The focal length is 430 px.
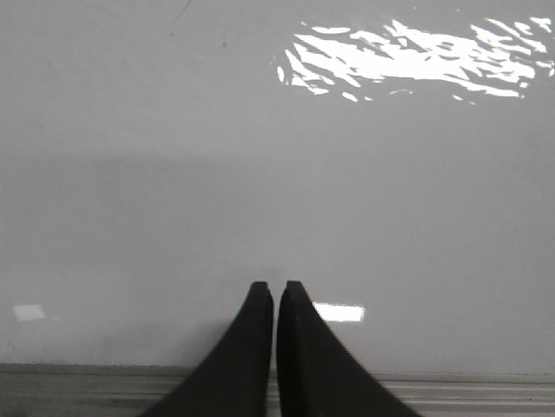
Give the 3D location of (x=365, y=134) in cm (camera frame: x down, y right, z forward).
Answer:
(-2.0, 3.1, 15.0)

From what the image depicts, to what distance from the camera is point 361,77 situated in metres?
0.15

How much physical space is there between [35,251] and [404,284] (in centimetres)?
12.3

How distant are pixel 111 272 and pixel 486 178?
0.13 m

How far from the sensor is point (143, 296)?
0.14 metres

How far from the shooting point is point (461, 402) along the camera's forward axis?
13.5cm

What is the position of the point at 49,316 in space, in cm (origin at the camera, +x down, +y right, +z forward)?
(4.0, -7.3, 13.9)

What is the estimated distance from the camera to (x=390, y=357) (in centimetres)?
13.8

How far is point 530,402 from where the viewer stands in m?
0.14

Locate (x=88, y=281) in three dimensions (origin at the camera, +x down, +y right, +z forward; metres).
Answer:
(0.030, -0.062, 0.141)

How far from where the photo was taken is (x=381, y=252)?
145mm

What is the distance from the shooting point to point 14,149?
0.476 feet

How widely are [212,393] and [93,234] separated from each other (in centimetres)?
9.4

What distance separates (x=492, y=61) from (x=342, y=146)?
66 millimetres

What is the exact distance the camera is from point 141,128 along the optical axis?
0.482 ft

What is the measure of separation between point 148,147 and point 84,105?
26mm

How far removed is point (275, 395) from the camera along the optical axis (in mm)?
135

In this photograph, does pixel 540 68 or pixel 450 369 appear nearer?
pixel 450 369

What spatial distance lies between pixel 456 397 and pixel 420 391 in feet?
0.04

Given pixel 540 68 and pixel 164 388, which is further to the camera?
pixel 540 68
